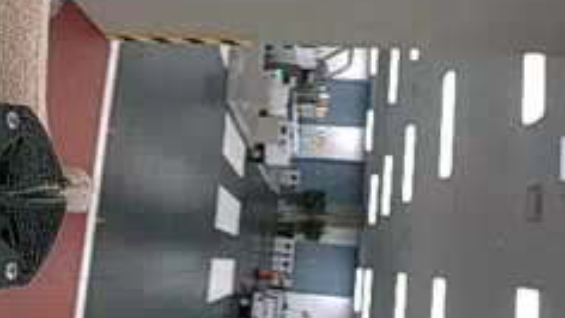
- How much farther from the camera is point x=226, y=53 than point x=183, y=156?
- about 1.61 m
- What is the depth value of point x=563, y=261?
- about 3.21 m
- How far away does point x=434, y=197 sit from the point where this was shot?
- about 6.74 m
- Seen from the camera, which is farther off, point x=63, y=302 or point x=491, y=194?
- point x=491, y=194
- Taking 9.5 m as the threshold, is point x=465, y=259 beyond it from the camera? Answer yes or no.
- no
